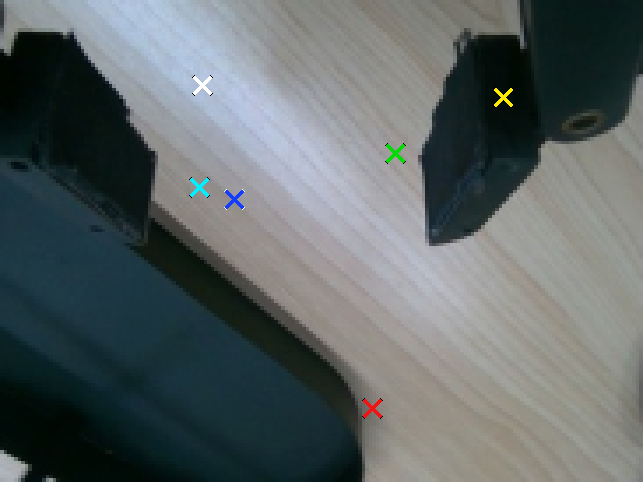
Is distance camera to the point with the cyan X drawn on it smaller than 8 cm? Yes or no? No
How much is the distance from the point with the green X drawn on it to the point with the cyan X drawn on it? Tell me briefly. Straight line: 9.0 cm.
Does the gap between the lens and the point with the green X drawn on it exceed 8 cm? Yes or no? Yes
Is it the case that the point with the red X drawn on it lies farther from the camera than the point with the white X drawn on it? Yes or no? Yes
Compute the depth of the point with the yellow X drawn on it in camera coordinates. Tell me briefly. 6.8 cm, roughly.
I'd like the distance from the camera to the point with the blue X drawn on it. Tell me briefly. Depth: 20.4 cm.
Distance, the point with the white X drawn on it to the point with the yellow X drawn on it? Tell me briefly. Looks like 14.6 cm.
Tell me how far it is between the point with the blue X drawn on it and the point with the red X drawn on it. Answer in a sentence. My estimate is 14.7 cm.
